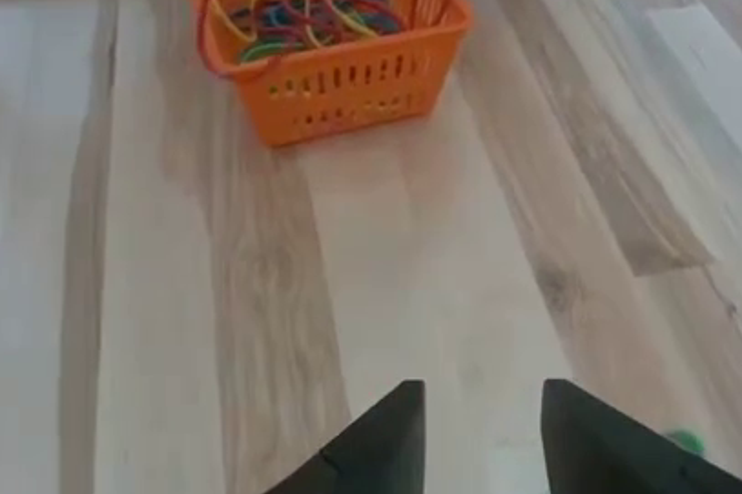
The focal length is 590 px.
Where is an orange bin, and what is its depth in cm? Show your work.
Location: (340, 88)
Opposite edges: (208, 57), (453, 57)
Size in the image = 453 - 208 = 245 px
Physical size ≈ 10.6 cm
Depth = focal length * physical size / size in the image = 590 * 10.6 / 245 = 25.5 cm
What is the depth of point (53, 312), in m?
0.23
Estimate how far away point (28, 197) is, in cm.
26.3
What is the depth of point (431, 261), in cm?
25.7
